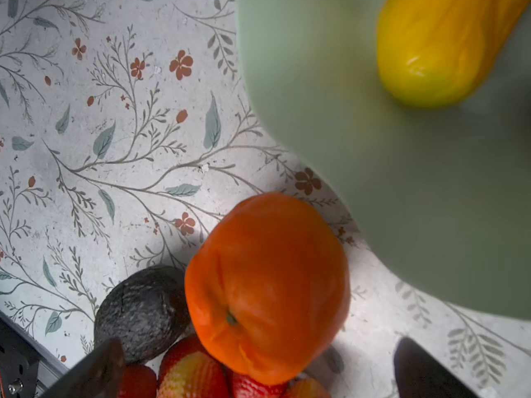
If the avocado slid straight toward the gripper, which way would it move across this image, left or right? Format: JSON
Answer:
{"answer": "right"}
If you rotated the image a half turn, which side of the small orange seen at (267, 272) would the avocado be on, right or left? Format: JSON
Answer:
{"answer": "right"}
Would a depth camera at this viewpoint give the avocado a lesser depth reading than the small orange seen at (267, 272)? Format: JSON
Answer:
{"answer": "no"}
